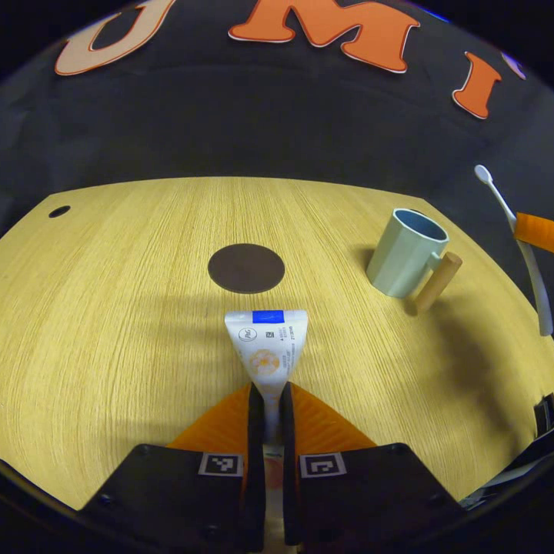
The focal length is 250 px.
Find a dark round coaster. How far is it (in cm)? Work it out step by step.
Location: (245, 268)
Opposite edges: (208, 268), (285, 268)
Size in pixels = 285 − 208 = 77 px
Physical size ≈ 9.4 cm
Depth = focal length × physical size ÷ size in pixels = 250 × 9.4 ÷ 77 = 30.5 cm
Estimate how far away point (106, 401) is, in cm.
15.1
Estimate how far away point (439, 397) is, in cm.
18.3
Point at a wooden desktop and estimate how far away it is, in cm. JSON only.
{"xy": [85, 323], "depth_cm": 20.5}
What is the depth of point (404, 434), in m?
0.155
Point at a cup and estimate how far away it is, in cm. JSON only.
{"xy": [405, 255], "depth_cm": 24.8}
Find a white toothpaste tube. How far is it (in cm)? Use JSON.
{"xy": [267, 348], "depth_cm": 13.2}
